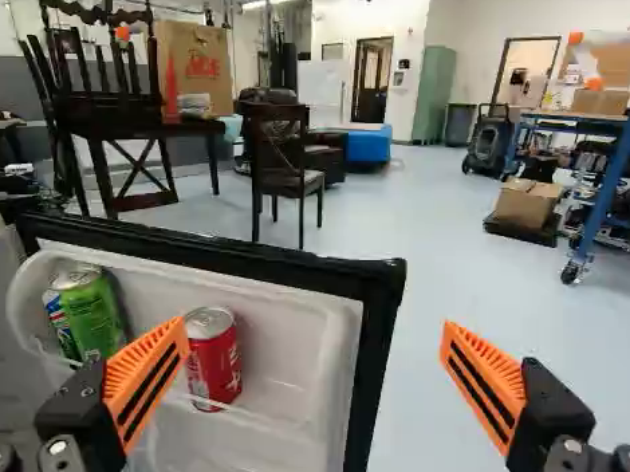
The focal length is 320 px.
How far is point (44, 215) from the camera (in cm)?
37.9
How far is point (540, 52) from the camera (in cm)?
614.6
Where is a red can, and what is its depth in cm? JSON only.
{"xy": [215, 376], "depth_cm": 32.5}
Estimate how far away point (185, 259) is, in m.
0.342
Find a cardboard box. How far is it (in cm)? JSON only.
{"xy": [527, 201], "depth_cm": 262.8}
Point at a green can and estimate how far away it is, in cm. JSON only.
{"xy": [89, 302], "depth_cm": 35.2}
